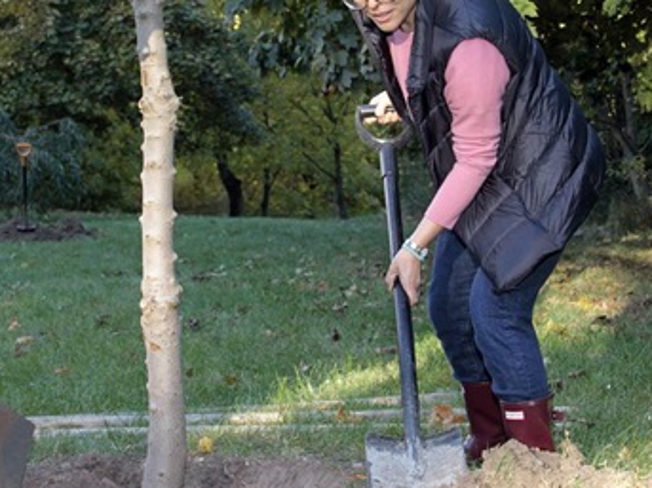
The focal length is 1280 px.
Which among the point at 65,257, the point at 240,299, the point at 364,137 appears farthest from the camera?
the point at 65,257

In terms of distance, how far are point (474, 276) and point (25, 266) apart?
347 inches

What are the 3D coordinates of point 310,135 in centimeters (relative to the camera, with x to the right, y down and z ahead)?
(-42, -300, 3540)

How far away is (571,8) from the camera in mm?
11057

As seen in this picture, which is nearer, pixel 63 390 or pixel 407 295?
pixel 407 295

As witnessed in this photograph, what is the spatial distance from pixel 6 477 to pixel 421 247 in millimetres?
1429

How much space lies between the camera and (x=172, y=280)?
3.56m

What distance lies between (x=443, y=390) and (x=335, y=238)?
427 inches

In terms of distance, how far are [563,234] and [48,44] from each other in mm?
22730

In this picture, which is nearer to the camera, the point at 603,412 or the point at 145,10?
the point at 145,10

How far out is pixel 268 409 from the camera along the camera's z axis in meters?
5.42

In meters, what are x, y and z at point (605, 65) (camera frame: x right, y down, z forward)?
(3.04, -1.95, 13.83)

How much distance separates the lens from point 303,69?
499 inches

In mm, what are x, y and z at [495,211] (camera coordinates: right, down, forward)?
(517, -99, 3905)

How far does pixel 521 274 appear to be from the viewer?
385 centimetres

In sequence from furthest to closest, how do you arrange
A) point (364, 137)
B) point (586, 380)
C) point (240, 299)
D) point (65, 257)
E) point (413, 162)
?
point (413, 162)
point (65, 257)
point (240, 299)
point (586, 380)
point (364, 137)

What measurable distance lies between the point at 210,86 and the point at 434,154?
2339 cm

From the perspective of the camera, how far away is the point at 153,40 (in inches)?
137

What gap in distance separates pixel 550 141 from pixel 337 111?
101 ft

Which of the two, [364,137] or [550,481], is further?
[364,137]

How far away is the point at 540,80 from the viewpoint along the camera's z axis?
12.9 feet

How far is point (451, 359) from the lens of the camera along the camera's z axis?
4.43 meters

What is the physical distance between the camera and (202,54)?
2649 centimetres
